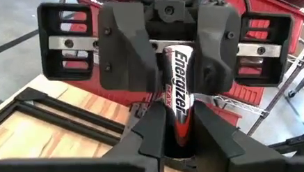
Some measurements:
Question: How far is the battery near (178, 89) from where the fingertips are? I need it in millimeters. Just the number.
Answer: 17

